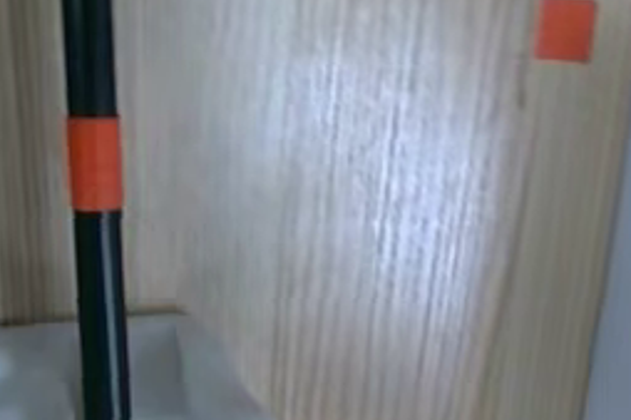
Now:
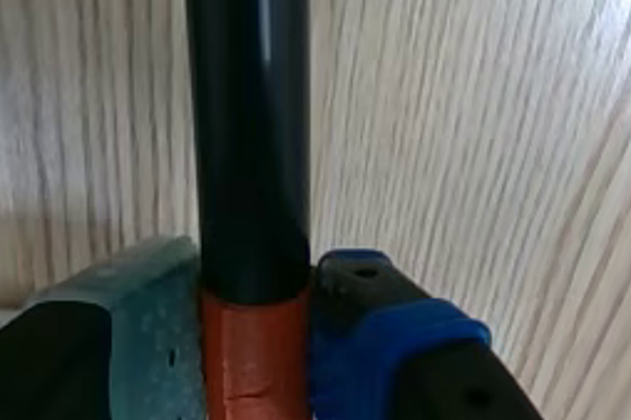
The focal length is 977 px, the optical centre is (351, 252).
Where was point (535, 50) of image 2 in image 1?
[243, 124]
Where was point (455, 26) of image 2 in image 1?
[198, 114]
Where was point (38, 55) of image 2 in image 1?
out of view
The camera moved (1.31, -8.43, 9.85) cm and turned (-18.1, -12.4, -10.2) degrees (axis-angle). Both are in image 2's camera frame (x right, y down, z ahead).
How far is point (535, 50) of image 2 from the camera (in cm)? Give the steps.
In image 1: (243, 124)
Lens distortion: small
Without the rotation = (243, 124) rotated by (18.1, 12.4, 10.2) degrees = (513, -215)
Disparity in y = -215 - 50 = -265 px
Pixels from centre = -215 - 252 = -467 px
Depth = (focal length · move down - pixels from centre · move ahead) / disparity = (977 · (-8.43) - (-467) · 9.85) / (-265) = (-8236.11 - (-4599.95)) / (-265) = -3636.16 / (-265) = 13.7 cm
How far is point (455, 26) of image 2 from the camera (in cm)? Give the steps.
In image 1: (198, 114)
Lens distortion: small
Without the rotation = (198, 114) rotated by (18.1, 12.4, 10.2) degrees = (466, -233)
Disparity in y = -233 - 26 = -259 px
Pixels from centre = -233 - 252 = -485 px
Depth = (focal length · move down - pixels from centre · move ahead) / disparity = (977 · (-8.43) - (-485) · 9.85) / (-259) = (-8236.11 - (-4777.25)) / (-259) = -3458.86 / (-259) = 13.4 cm
